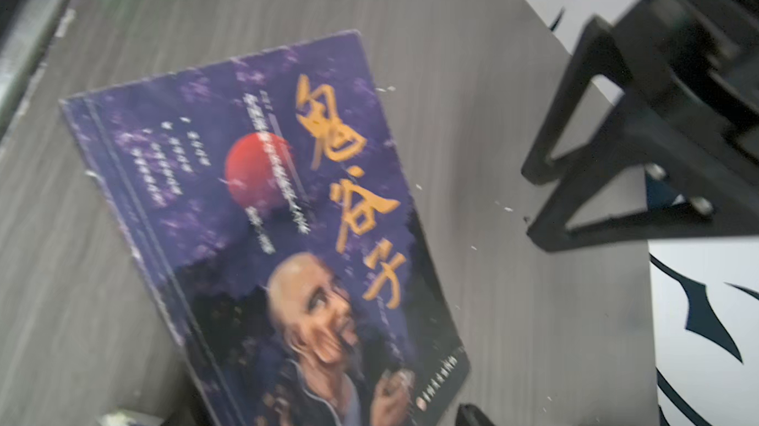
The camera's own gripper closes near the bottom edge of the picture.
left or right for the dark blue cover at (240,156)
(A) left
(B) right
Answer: (A)
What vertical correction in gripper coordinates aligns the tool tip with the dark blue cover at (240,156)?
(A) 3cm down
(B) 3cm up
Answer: (B)
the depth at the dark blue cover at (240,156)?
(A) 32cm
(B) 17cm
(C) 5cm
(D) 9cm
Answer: (B)
